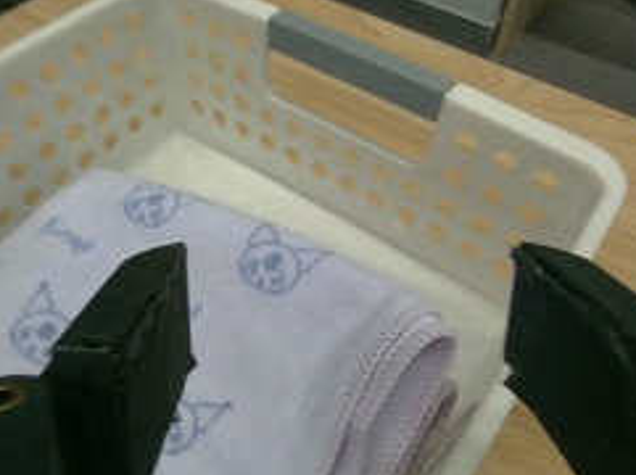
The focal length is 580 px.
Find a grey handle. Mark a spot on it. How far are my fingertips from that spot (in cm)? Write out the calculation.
Where the fingertips would meet: pixel (347, 281), depth ~ 11.2 cm
Grey handle: pixel (365, 67), depth ~ 20.9 cm
Ahead = object depth - fingertip depth = 20.9 - 11.2 = 9.7 cm
Right of the fingertips ~ 1.4 cm
Down from the fingertips ~ -7.2 cm
Straight-line distance = sqrt(ahead**2 + right**2 + down**2) = sqrt(9.7**2 + 1.4**2 + (-7.2)**2) = 12.2 cm
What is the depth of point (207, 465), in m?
0.168
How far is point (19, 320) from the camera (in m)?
0.192
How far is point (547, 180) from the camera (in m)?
0.189
